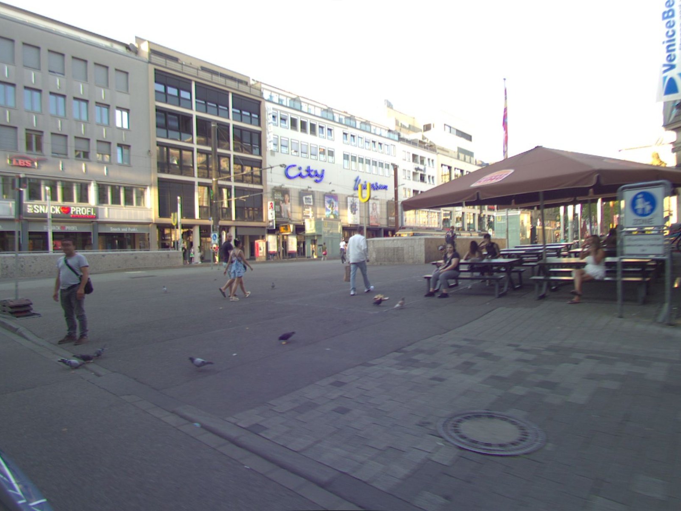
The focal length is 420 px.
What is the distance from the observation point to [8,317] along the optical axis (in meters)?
8.82

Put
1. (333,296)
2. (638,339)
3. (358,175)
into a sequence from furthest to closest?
(358,175), (333,296), (638,339)

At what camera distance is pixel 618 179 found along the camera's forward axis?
7.54 meters

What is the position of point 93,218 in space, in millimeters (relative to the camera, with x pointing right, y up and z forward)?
(-20913, 3064, 35978)

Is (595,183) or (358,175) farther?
(358,175)

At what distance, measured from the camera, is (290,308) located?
376 inches

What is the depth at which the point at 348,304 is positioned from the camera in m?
9.88

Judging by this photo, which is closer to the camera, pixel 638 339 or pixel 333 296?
pixel 638 339

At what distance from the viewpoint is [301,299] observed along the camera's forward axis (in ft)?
35.7

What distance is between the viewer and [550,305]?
8.37 meters

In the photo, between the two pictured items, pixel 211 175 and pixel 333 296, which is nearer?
pixel 333 296

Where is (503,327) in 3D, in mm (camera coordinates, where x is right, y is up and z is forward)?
(2620, -1130, 6844)

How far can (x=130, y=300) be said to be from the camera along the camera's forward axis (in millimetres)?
11811

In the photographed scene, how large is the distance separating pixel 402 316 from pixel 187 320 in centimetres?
434

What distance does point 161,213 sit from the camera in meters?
40.8

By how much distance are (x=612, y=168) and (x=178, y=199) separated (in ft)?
119

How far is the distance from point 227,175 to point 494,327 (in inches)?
1704

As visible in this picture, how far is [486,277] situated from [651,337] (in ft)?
18.5

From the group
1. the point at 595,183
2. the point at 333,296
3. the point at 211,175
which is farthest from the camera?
the point at 211,175

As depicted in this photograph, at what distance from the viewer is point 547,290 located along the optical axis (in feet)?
30.2

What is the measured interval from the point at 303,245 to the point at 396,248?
3876cm

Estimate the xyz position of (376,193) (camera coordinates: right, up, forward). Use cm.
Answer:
(577, 946, 6702)

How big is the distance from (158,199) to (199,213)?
15.0 ft
